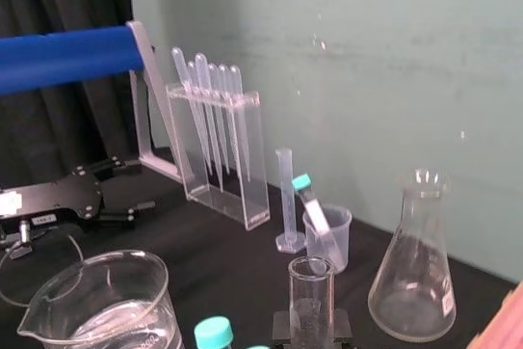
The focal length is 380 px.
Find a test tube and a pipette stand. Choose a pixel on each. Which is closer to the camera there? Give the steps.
Test tube: pixel (310, 308), depth ≈ 14.6 cm
Pipette stand: pixel (247, 209), depth ≈ 53.7 cm
Depths: 14.6 < 53.7
Closer: test tube
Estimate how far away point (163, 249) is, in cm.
52.1
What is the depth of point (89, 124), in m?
1.029
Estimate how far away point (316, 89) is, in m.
0.874
